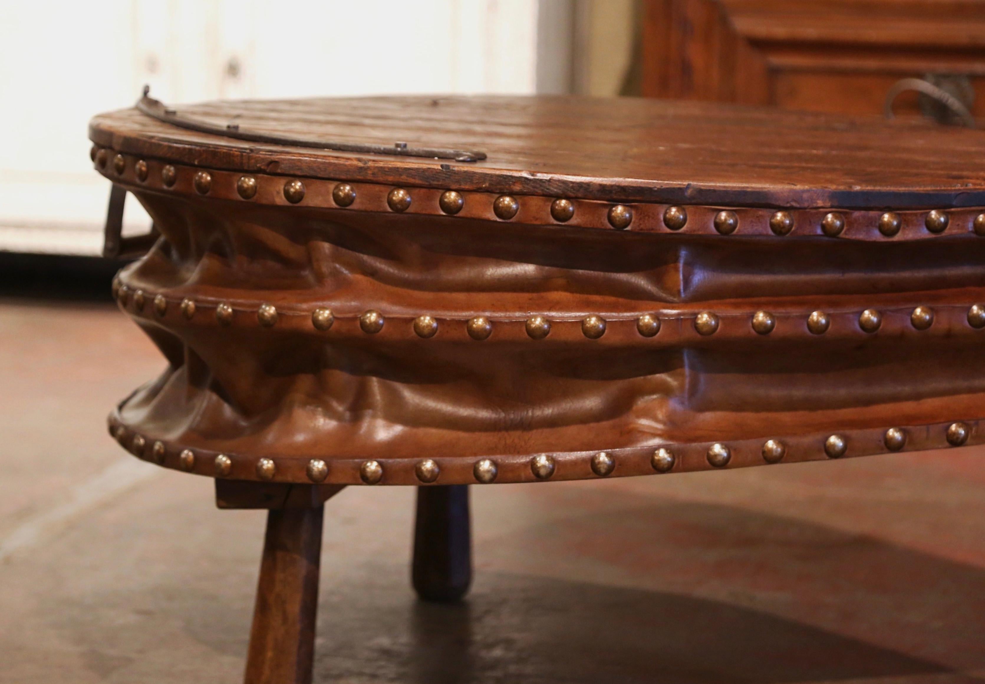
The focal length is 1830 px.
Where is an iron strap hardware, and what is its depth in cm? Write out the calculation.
Position in the image: (296, 142)
Opposite edges: (139, 109), (482, 160)
Apparent span = sqrt((482 - 139)^2 + (160 - 109)^2) = 347 px
Physical span ≈ 26.6 cm
Distance from the camera = focal length * physical span / apparent span = 1830 * 26.6 / 347 = 140.3 cm
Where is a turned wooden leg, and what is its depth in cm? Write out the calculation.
Position in the image: (442, 543)
Opposite edges: (440, 600), (444, 486)
Apparent span = sqrt((444 - 440)^2 + (600 - 486)^2) = 114 px
Physical span ≈ 12.4 cm
Distance from the camera = focal length * physical span / apparent span = 1830 * 12.4 / 114 = 199.1 cm
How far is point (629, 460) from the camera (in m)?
1.299
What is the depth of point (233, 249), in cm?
132.7
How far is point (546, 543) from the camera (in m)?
2.225
